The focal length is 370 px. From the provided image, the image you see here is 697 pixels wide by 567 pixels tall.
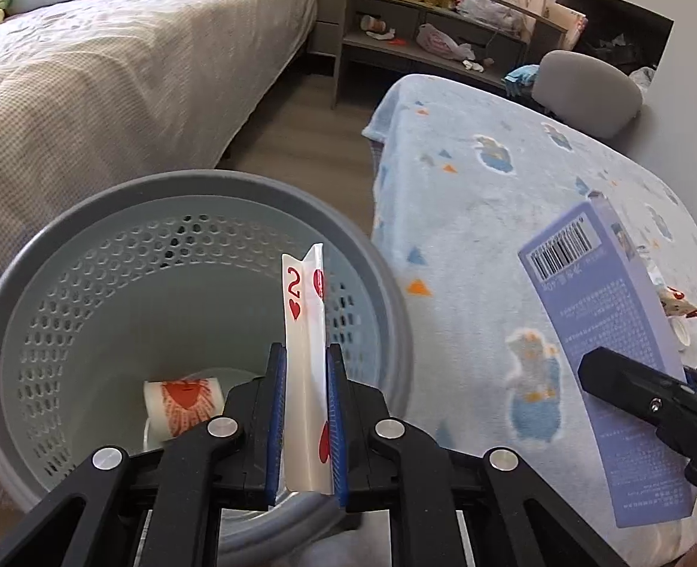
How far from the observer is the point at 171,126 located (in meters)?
0.563

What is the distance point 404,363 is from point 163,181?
0.213 metres

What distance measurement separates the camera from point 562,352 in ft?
0.796

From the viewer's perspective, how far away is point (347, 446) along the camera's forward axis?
0.077m

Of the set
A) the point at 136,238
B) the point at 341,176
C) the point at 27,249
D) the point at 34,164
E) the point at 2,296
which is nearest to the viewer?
the point at 2,296

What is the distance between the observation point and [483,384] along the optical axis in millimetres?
216

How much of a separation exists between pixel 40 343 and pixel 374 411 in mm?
248

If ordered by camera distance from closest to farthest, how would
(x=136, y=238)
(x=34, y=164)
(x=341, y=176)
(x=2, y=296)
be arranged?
1. (x=2, y=296)
2. (x=136, y=238)
3. (x=34, y=164)
4. (x=341, y=176)

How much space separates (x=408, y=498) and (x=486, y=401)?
0.169m

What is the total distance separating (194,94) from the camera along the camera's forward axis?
60.7cm

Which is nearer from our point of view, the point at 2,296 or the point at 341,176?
the point at 2,296

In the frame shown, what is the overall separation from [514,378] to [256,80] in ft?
3.300

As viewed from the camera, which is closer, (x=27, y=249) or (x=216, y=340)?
(x=27, y=249)

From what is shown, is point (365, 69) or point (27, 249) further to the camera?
point (365, 69)

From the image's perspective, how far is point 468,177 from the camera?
0.358 m

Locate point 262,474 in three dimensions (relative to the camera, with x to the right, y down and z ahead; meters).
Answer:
(-0.017, 0.041, 0.069)

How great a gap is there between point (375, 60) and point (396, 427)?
158.1 cm

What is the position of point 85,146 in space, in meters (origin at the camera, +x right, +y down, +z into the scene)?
(-0.336, -0.178, 0.363)

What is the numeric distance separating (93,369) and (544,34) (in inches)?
65.15

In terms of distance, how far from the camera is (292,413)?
106mm

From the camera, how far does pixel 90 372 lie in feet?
0.837

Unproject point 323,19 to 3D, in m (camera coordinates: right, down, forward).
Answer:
(-0.072, -1.116, 1.270)

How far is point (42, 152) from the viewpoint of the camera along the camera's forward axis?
0.299 meters
